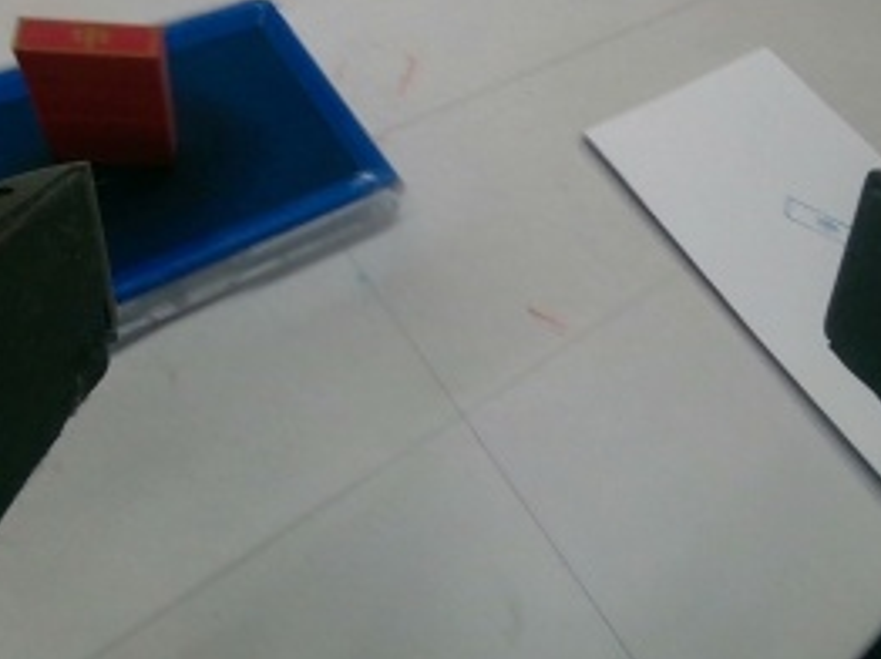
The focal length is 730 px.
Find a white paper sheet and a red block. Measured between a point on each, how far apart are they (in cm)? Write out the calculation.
White paper sheet: pixel (738, 159), depth ~ 26.8 cm
Red block: pixel (92, 65), depth ~ 17.2 cm
Offset across the image ~ 19.5 cm
Depth offset = 26.8 - 17.2 = 9.6 cm
Distance = sqrt(offset across the image**2 + depth offset**2) = sqrt(19.5**2 + 9.6**2) = 21.7 cm
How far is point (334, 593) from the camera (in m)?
0.173
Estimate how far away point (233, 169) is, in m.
0.211
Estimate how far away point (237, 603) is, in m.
0.168
